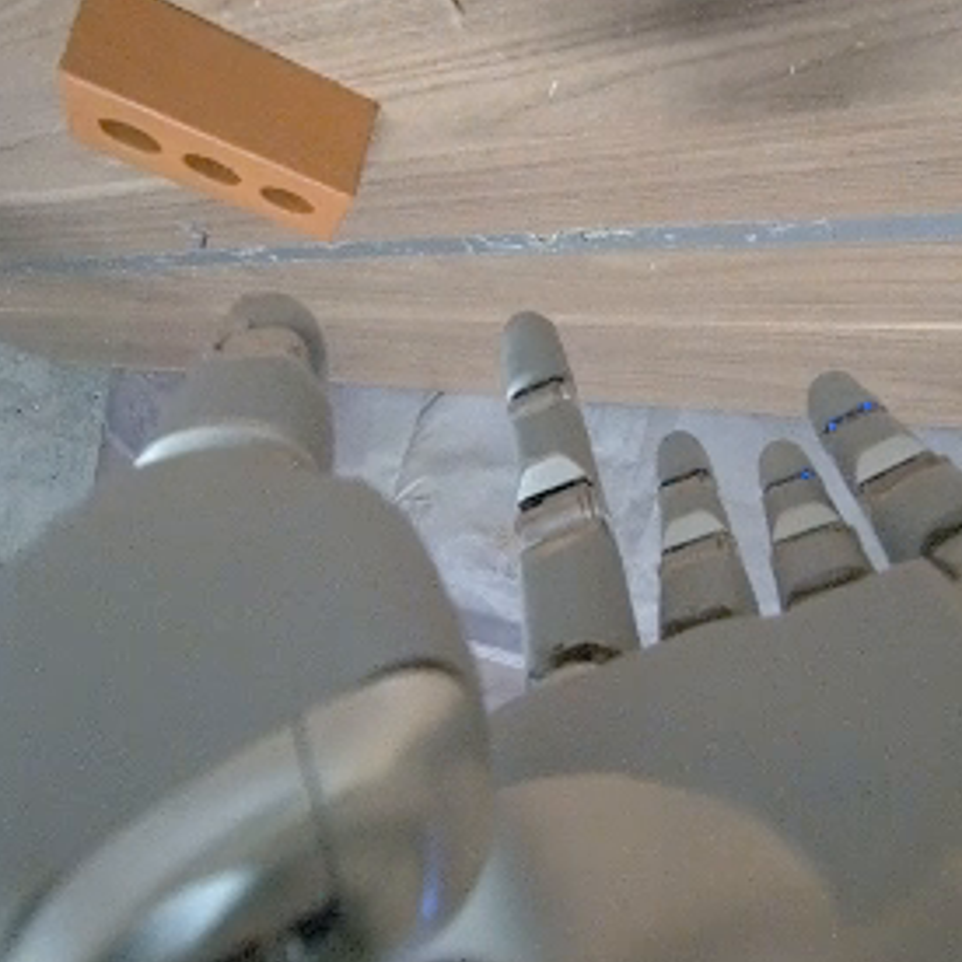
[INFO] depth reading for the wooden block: 10.8 inches
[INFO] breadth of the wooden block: 2.3 inches
